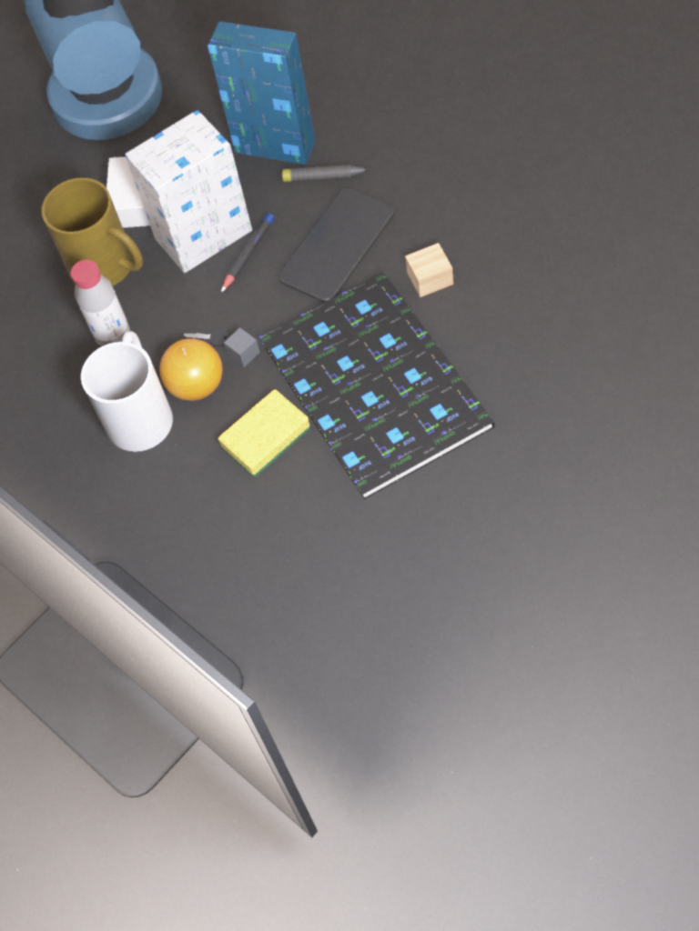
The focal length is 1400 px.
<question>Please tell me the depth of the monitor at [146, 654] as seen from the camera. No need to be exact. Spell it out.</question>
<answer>four feet</answer>
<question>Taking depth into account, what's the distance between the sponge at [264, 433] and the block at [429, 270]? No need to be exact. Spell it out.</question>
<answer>one foot</answer>
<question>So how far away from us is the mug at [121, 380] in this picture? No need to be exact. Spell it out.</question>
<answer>five feet</answer>
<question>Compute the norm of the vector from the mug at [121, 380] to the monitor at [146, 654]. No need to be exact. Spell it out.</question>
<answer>two feet</answer>
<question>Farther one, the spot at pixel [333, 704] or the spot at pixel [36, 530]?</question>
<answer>the spot at pixel [333, 704]</answer>
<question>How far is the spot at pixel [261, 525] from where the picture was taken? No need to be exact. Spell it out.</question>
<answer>five feet</answer>
